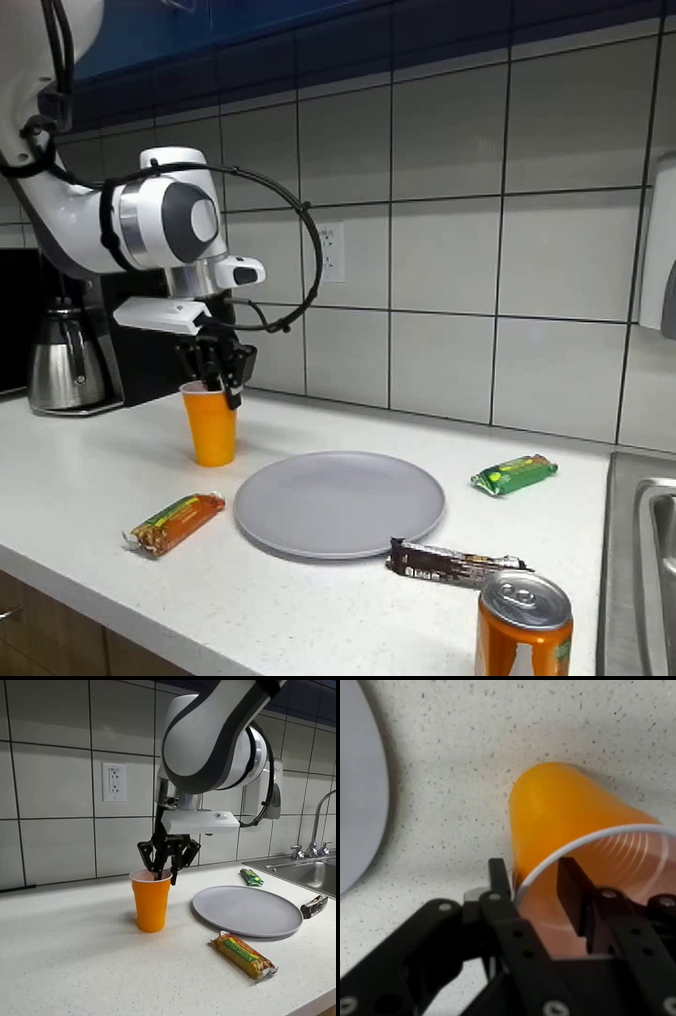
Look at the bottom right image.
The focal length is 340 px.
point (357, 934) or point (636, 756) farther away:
point (357, 934)
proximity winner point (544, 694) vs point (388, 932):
point (544, 694)
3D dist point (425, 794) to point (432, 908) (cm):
14.0
